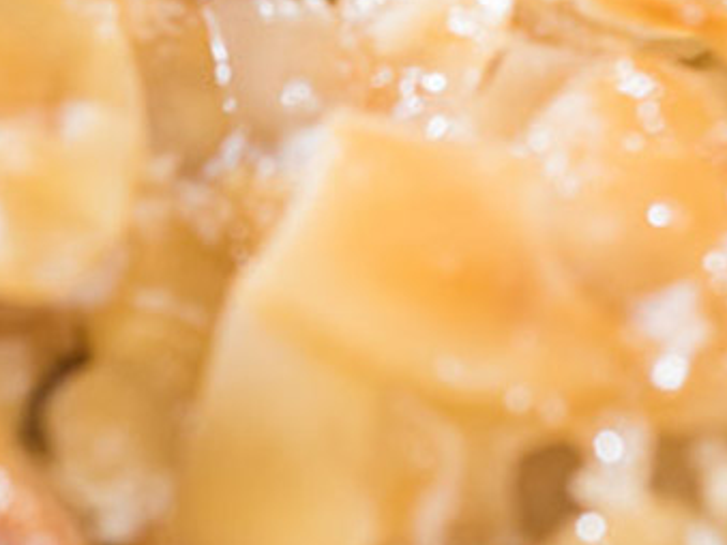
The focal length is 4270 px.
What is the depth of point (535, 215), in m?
0.179
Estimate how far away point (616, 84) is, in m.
0.186
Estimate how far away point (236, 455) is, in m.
0.173
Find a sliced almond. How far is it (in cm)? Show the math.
Position in the image: (432, 273)
Edge pixels: (294, 198), (614, 380)
Size in pixels = √((614 − 294)² + (380 − 198)²) = 368 px
Real size ≈ 1.5 cm
Depth = focal length × real size ÷ size in pixels = 4270 × 1.5 ÷ 368 = 17.4 cm
